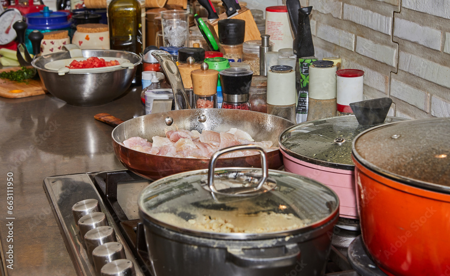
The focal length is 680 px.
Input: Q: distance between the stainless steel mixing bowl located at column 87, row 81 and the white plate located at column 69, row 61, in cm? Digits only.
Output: 17
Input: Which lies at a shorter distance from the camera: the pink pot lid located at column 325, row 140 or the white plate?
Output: pink pot lid
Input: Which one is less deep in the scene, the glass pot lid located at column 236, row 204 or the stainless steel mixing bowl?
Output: glass pot lid
